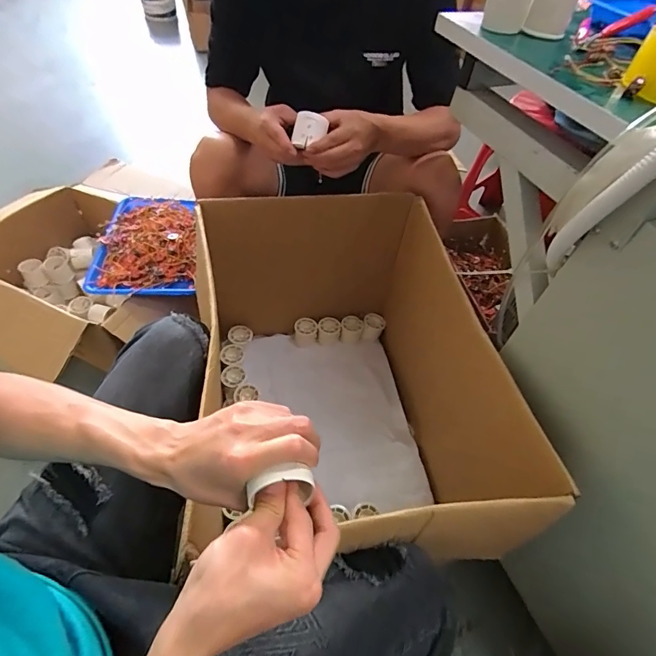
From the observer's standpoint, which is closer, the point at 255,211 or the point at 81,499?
the point at 81,499

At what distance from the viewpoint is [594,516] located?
57.7 cm

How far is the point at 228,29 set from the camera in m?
0.824

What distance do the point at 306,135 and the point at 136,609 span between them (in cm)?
63.6

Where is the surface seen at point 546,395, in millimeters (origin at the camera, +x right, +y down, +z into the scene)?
(326, 101, 609)

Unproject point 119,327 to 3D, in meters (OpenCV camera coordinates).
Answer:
(-0.421, -0.001, 0.822)

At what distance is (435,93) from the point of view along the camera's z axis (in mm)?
823

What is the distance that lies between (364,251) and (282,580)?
23.11 inches

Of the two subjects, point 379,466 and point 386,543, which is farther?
point 379,466

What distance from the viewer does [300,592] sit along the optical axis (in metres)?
0.260

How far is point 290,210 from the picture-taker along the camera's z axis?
2.398 ft

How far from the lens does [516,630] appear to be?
70.3 cm

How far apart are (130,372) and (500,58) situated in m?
0.579

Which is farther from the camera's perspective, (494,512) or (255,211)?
(255,211)

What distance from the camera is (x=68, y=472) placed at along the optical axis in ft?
1.541

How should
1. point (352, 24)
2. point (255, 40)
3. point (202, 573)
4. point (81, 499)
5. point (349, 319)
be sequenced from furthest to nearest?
point (349, 319), point (255, 40), point (352, 24), point (81, 499), point (202, 573)

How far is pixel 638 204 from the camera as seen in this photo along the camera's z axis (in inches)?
15.08

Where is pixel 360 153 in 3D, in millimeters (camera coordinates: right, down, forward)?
(53, -279, 651)

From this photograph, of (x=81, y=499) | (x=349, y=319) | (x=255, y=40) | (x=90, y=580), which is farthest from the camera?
(x=349, y=319)

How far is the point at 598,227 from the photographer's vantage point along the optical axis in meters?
0.424

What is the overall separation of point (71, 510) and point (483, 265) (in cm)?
97.2

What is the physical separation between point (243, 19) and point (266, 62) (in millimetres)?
82

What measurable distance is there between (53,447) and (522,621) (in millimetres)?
771
